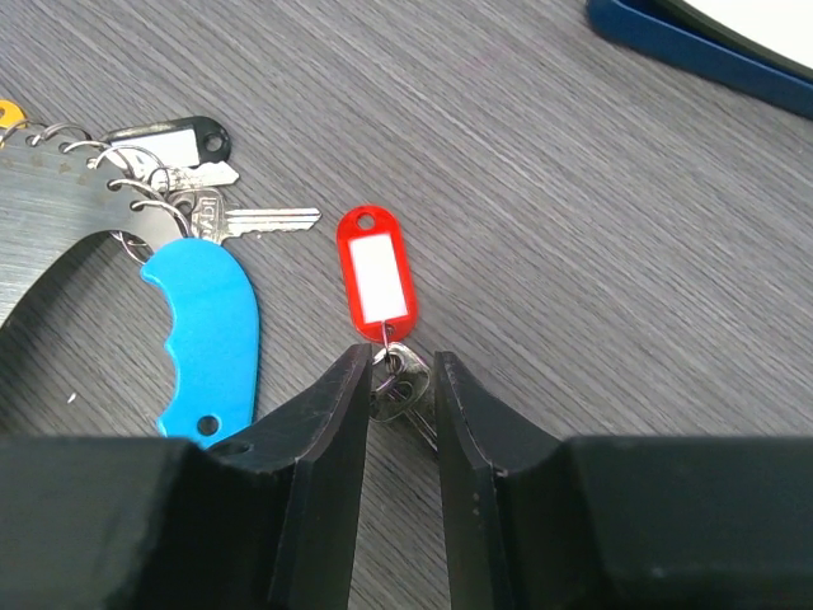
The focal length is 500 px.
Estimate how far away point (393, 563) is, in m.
0.146
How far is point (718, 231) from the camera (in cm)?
17.5
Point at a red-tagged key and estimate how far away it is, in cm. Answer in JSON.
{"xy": [379, 286], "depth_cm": 16.4}
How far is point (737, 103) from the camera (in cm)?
18.8
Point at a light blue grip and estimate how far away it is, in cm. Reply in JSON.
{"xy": [212, 343], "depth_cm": 15.5}
